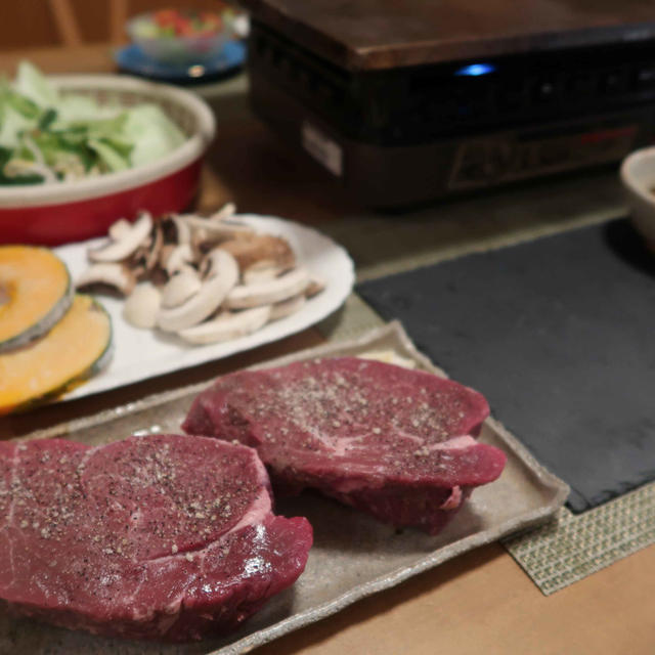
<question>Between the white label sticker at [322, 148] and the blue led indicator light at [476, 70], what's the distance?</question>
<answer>0.11 metres.</answer>
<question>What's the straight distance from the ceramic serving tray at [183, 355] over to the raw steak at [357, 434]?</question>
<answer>0.12 metres.</answer>
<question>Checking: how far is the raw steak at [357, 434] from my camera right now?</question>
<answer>0.45 metres.</answer>
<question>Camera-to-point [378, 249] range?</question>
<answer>0.63 metres.</answer>
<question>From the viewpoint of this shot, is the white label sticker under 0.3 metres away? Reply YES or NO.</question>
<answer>NO.</answer>
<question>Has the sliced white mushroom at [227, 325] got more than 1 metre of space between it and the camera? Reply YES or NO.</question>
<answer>NO.</answer>
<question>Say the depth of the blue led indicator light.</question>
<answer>0.57 metres.</answer>
